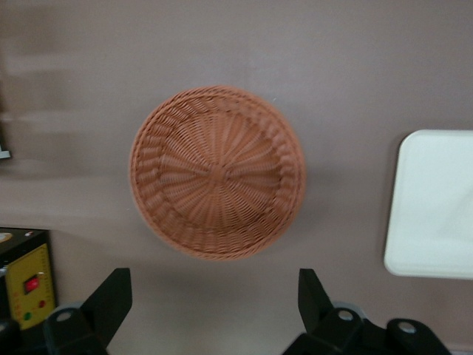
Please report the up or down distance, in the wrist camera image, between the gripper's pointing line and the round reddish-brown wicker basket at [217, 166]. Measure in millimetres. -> Estimate: 20 mm up.
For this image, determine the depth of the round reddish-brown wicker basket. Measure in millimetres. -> Approximately 509 mm.
